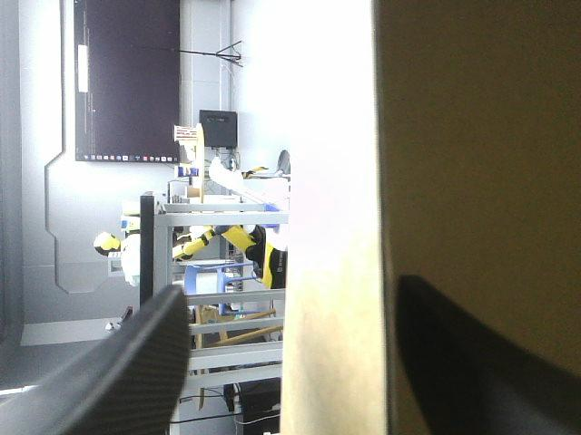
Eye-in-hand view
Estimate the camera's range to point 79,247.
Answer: 15.9 feet.
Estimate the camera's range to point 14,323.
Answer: 15.3 feet.
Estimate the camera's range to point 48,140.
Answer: 15.5 feet.
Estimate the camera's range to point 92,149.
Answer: 15.7 feet.
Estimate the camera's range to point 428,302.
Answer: 0.3 feet.
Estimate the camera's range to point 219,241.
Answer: 18.0 feet.
